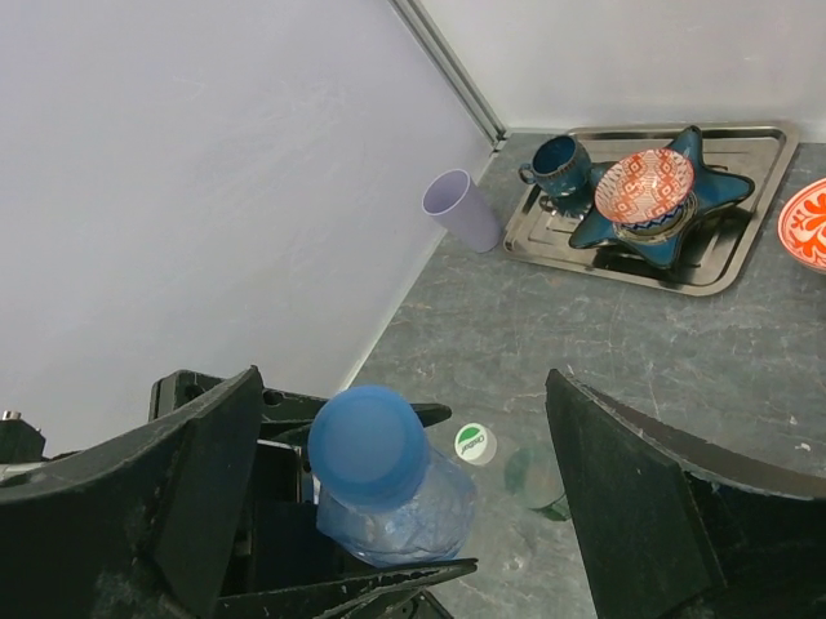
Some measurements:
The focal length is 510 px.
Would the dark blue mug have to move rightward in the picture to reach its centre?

no

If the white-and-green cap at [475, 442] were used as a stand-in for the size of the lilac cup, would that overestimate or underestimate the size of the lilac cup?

underestimate

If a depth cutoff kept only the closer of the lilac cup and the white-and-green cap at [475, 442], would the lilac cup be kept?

no

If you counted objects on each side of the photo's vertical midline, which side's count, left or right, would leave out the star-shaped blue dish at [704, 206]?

left

